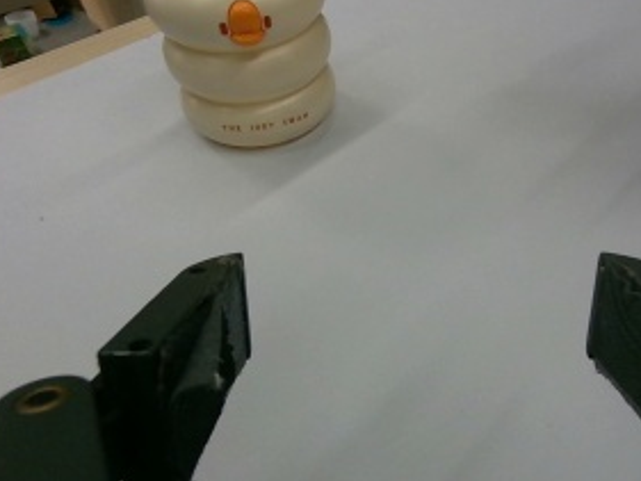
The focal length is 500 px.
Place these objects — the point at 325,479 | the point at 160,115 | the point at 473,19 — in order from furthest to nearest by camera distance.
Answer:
the point at 473,19
the point at 160,115
the point at 325,479

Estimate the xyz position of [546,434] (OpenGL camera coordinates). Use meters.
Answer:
(0.088, -0.076, -0.182)

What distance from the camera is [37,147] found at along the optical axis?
0.36 meters

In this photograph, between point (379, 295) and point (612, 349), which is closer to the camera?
point (612, 349)

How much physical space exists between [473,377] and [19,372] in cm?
19.6

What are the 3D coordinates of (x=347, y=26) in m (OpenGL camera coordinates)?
(0.026, 0.193, -0.448)

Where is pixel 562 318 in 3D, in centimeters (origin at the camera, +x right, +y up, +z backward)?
(11.2, -3.6, -21.6)

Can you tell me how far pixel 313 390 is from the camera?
0.21 m

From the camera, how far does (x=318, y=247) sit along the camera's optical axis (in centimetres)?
26.4

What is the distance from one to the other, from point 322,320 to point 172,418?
0.16 metres

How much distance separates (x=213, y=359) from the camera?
83 mm

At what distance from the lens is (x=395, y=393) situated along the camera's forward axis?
20.2 cm

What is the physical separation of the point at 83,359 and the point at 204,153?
151mm

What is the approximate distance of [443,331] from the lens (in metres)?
0.22

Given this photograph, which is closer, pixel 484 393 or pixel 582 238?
pixel 484 393

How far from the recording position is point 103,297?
0.838 feet

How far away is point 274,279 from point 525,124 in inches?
7.93

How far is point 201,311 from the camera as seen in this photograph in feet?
0.27

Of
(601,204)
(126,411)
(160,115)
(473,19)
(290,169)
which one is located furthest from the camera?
(473,19)

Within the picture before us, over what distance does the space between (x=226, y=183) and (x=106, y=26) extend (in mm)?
1957

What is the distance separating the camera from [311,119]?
0.32 metres

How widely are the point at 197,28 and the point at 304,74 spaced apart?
0.212 ft

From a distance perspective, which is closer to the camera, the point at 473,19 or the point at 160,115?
the point at 160,115
